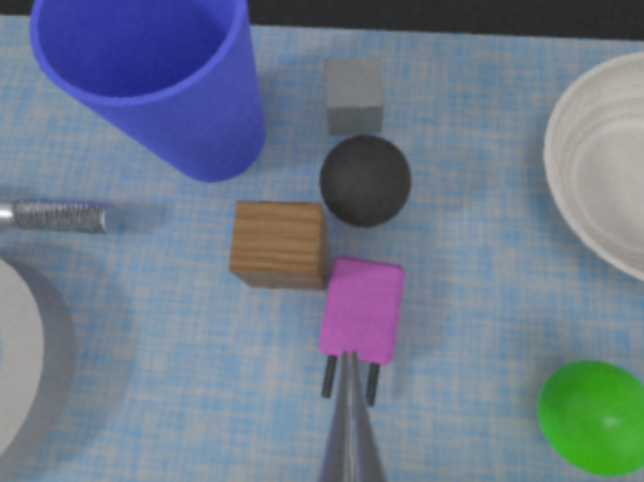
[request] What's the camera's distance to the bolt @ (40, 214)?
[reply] About 226 millimetres.
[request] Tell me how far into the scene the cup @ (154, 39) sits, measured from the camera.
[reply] Somewhere near 214 millimetres.
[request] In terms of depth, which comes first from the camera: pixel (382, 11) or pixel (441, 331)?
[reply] The closer one is pixel (441, 331).
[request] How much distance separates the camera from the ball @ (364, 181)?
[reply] Depth: 194 millimetres.
